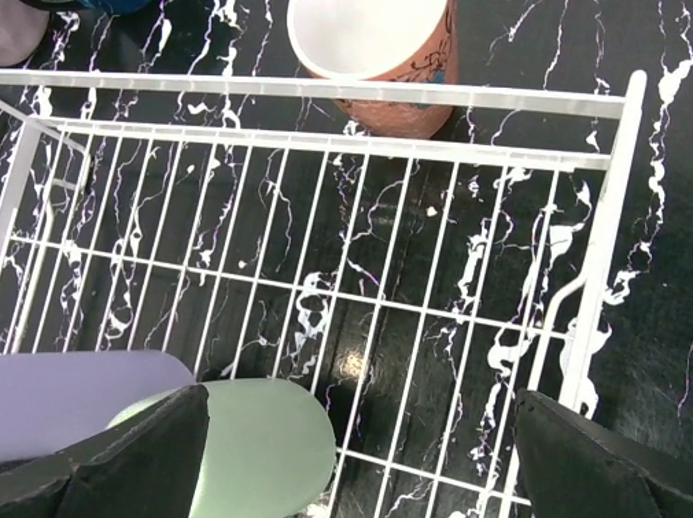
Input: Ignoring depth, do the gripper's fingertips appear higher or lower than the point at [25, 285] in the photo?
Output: Lower.
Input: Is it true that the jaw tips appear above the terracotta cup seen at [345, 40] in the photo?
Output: No.
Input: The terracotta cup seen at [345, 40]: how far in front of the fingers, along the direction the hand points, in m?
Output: Roughly 0.218 metres.
